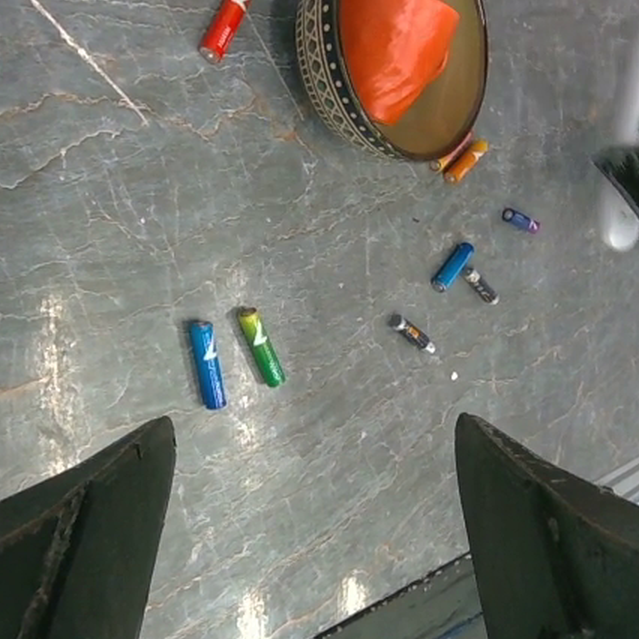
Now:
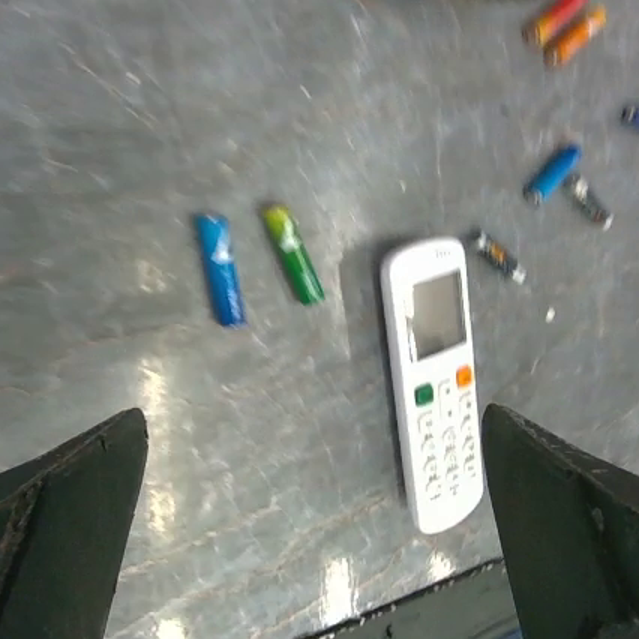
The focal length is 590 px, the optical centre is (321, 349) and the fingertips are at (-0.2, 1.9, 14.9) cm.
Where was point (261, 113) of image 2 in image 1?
[236, 238]
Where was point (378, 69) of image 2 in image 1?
[322, 198]
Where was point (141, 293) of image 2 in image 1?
[145, 387]
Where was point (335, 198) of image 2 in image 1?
[291, 300]
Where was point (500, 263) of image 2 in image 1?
[415, 338]
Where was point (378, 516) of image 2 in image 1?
[326, 552]
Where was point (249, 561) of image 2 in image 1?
[227, 599]
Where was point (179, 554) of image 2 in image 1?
[172, 598]
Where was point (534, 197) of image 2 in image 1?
[440, 285]
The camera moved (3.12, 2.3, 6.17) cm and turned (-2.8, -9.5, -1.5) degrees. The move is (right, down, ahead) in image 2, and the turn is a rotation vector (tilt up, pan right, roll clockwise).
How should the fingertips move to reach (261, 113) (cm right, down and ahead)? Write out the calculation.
In image 1: (236, 238)
Lens distortion: small
With the camera's turn undone = (236, 238) rotated by (2.8, 9.5, 1.5) degrees = (337, 208)
Parallax in y = 208 - 113 = 95 px
Pixels from centre = 208 - 349 = -141 px
Depth = (focal length * move down - pixels from centre * move ahead) / parallax = (590 * 2.3 - (-141) * 6.17) / 95 = (1357 - (-869.97)) / 95 = 2226.97 / 95 = 23.4 cm
Right of the camera = (x - centre x) * depth / focal length = (261 - 321) * 23.4 / 590 = -2.4 cm
Down from the camera = (y - centre y) * depth / focal length = (113 - 349) * 23.4 / 590 = -9.4 cm
Offset = (right, down, depth) - fingertips = (-2.4, -9.4, 23.4) - (-0.2, 1.9, 14.9) = (-2.2, -11.3, 8.5) cm
Between the fingers? no
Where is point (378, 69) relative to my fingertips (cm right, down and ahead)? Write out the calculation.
In image 1: (322, 198)
Lens distortion: small
With the camera's turn undone = (322, 198) rotated by (2.8, 9.5, 1.5) degrees = (426, 166)
Parallax in y = 166 - 69 = 97 px
Pixels from centre = 166 - 349 = -183 px
Depth = (focal length * move down - pixels from centre * move ahead) / parallax = (590 * 2.3 - (-183) * 6.17) / 97 = (1357 - (-1129.11)) / 97 = 2486.11 / 97 = 25.6 cm
Right of the camera = (x - centre x) * depth / focal length = (378 - 321) * 25.6 / 590 = 2.5 cm
Down from the camera = (y - centre y) * depth / focal length = (69 - 349) * 25.6 / 590 = -12.1 cm
Offset = (right, down, depth) - fingertips = (2.5, -12.1, 25.6) - (-0.2, 1.9, 14.9) = (2.7, -14.0, 10.7) cm
Between the fingers? no
